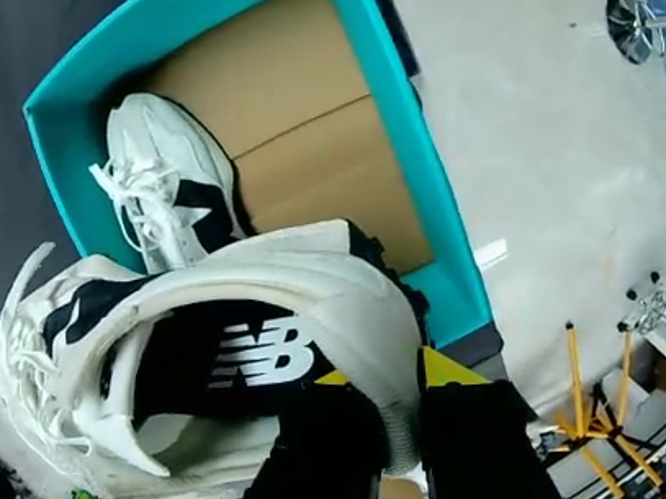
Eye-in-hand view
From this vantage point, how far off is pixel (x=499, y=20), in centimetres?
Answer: 94.0 cm from the camera.
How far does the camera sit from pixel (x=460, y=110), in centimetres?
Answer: The depth is 107.4 cm.
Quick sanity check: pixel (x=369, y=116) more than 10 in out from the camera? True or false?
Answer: True
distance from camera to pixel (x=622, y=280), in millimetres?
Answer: Close to 1403 mm.
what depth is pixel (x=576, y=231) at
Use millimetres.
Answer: Looks like 1272 mm.
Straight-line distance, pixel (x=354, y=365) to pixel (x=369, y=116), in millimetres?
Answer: Roughly 300 mm.
